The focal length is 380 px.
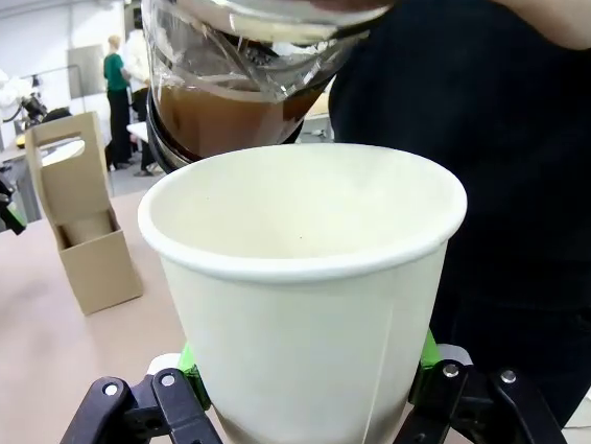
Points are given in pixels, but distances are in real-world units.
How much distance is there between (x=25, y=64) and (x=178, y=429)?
244.93 inches

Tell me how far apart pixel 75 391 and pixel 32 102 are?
6.422ft

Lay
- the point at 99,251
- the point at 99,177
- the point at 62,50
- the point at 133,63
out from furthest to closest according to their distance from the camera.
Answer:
the point at 62,50
the point at 133,63
the point at 99,177
the point at 99,251

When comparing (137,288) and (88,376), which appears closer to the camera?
(88,376)

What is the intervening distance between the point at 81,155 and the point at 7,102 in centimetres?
172.7

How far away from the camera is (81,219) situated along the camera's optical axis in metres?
0.455

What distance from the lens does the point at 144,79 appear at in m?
3.544

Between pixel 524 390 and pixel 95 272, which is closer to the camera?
pixel 524 390

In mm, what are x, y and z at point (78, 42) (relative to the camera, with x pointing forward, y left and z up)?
(4659, 3290, 2730)

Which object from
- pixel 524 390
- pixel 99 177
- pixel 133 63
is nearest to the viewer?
pixel 524 390

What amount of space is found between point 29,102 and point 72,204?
5.710ft

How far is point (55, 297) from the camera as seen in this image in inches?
17.31

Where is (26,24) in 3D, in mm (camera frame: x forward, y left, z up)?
(4016, 3951, 2903)

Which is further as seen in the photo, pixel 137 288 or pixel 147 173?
pixel 147 173

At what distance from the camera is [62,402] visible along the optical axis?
278 mm

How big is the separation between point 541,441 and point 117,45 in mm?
4939

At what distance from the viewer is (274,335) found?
7.2 cm

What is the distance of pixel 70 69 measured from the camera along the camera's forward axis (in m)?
4.737

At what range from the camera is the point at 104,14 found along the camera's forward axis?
4.733m

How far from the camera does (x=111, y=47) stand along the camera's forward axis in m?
3.925

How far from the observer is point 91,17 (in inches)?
181.81

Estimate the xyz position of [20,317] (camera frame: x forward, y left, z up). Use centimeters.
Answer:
(39.3, 35.9, -12.4)

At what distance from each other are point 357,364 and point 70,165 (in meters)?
0.468
